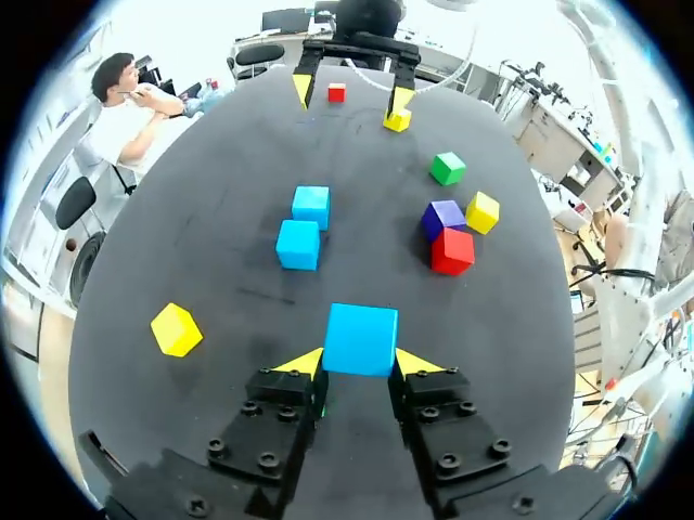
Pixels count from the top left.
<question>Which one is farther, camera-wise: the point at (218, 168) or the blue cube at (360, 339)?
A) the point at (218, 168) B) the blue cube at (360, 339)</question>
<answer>A</answer>
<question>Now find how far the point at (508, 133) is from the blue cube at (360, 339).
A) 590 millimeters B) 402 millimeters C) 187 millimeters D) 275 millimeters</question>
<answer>A</answer>
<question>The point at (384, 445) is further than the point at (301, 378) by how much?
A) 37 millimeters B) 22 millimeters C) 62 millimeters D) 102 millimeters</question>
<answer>C</answer>
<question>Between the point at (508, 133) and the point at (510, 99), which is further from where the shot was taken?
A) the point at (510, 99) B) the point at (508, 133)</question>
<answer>A</answer>
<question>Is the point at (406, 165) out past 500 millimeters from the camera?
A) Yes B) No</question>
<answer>B</answer>
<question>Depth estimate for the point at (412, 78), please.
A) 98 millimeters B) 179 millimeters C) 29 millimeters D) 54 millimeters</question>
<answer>B</answer>
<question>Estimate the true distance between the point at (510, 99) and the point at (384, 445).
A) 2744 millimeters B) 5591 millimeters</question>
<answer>A</answer>
